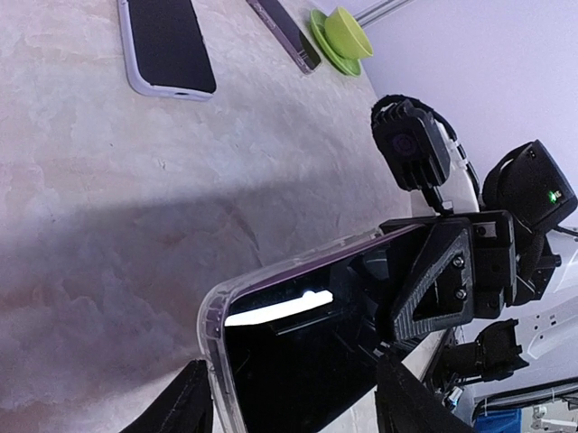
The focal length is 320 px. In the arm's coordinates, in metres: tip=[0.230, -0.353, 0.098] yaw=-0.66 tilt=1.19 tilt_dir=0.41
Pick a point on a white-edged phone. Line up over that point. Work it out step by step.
White-edged phone: pixel (167, 62)
Going straight down, the gripper lands at: (279, 374)
Gap right in the image ≈ -0.046 m
Gap up in the image ≈ 0.191 m
Image right, in the arm's axes = (cos(yaw), sin(yaw)) = (cos(-0.66), sin(-0.66)) = (0.790, -0.613)
Image up, in the arm's axes = (-sin(yaw), cos(yaw)) = (0.613, 0.790)
Move = gap right × image right + gap up × image up = -0.046 × (0.790, -0.613) + 0.191 × (0.613, 0.790) = (0.081, 0.179) m
Target = tip + move = (0.230, -0.353) + (0.081, 0.179) = (0.311, -0.174) m
Distance to move = √(0.081² + 0.179²) = 0.196 m
Lined up already (within 0.02 m)? 0.196 ≥ 0.02, so no
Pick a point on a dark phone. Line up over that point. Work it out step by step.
Dark phone: pixel (272, 13)
Going straight down, the gripper lands at: (279, 374)
Gap right in the image ≈ 0.048 m (measured parallel to the ground, though from here the point appears left of the landing spot)
Gap up in the image ≈ 0.406 m
Image right, in the arm's axes = (cos(yaw), sin(yaw)) = (cos(-0.66), sin(-0.66)) = (0.790, -0.613)
Image up, in the arm's axes = (-sin(yaw), cos(yaw)) = (0.613, 0.790)
Move = gap right × image right + gap up × image up = 0.048 × (0.790, -0.613) + 0.406 × (0.613, 0.790) = (0.287, 0.291) m
Target = tip + move = (0.230, -0.353) + (0.287, 0.291) = (0.517, -0.062) m
Distance to move = √(0.287² + 0.291²) = 0.409 m
Lined up already (within 0.02 m)? 0.409 ≥ 0.02, so no
